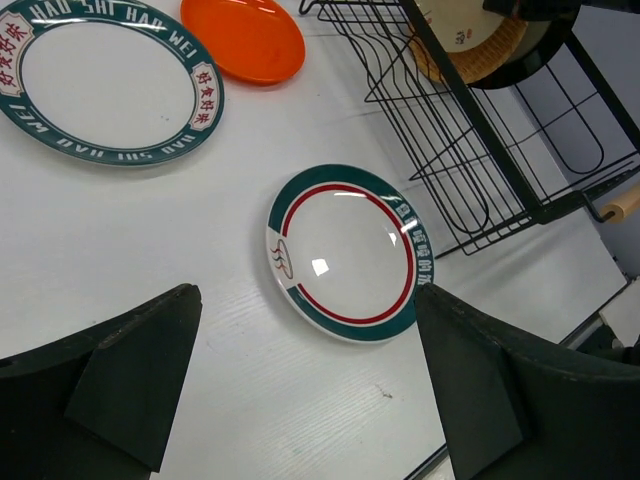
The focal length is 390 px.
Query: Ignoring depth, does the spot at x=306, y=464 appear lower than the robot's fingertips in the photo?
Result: yes
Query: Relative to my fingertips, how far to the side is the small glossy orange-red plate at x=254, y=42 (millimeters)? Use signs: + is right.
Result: -75
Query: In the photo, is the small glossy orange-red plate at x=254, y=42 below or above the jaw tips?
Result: above
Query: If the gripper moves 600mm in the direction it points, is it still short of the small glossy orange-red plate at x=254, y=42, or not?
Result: no
